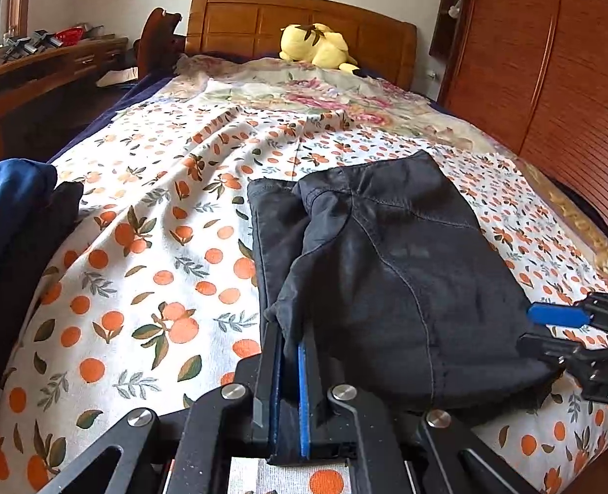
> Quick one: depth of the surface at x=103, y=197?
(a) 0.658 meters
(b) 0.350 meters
b
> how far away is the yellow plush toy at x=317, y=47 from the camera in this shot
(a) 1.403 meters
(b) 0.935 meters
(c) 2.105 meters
a
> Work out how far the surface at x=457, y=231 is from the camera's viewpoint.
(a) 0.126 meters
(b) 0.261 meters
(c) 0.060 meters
b
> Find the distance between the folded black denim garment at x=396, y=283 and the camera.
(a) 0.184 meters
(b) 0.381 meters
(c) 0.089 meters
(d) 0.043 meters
a
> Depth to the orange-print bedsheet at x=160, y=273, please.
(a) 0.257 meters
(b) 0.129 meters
a
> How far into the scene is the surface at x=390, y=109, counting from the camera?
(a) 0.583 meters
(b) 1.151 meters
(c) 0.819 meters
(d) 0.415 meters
b
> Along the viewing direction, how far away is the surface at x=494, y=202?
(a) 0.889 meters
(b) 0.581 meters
b
